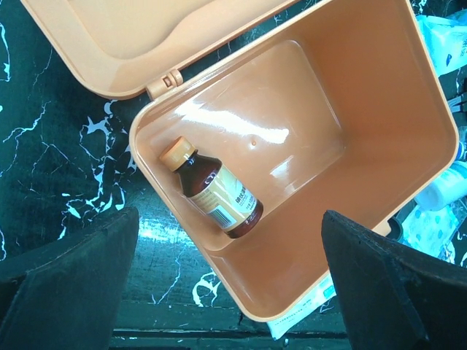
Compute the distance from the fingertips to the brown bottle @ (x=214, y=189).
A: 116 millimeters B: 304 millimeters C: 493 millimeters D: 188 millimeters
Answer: A: 116 millimeters
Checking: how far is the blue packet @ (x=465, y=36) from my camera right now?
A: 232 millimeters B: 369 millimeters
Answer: B: 369 millimeters
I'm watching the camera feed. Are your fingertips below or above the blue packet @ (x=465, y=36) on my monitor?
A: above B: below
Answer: B: below
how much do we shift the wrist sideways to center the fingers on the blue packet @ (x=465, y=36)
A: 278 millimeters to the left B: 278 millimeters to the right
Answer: B: 278 millimeters to the right
